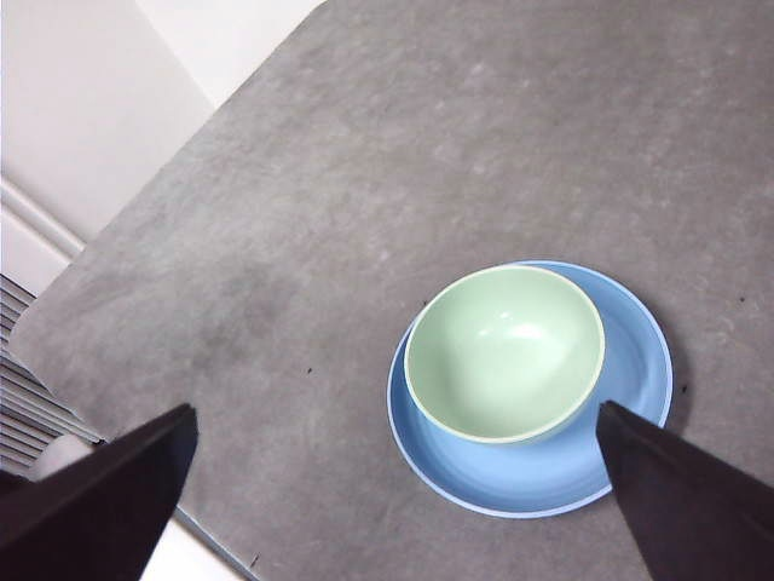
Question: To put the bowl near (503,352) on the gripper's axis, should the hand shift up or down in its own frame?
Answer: down

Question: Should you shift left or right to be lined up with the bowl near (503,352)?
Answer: right

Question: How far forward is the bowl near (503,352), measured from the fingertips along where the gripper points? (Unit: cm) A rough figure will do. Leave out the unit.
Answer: 27

